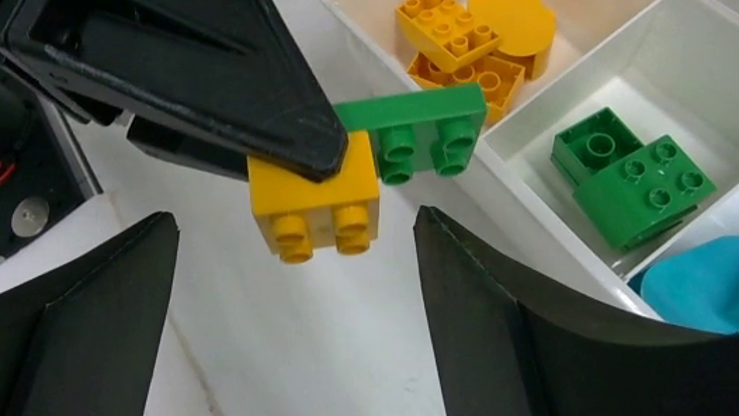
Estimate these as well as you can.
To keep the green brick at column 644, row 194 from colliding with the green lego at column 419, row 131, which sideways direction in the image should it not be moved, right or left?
Left.
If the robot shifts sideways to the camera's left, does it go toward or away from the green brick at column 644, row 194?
Away from.
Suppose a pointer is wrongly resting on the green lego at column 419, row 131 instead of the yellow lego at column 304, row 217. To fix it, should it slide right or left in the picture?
Left.
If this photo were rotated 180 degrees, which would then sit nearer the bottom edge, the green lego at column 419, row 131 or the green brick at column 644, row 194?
The green lego.
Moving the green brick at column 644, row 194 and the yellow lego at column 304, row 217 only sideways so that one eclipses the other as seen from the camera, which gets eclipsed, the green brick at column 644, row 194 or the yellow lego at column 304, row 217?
The green brick.
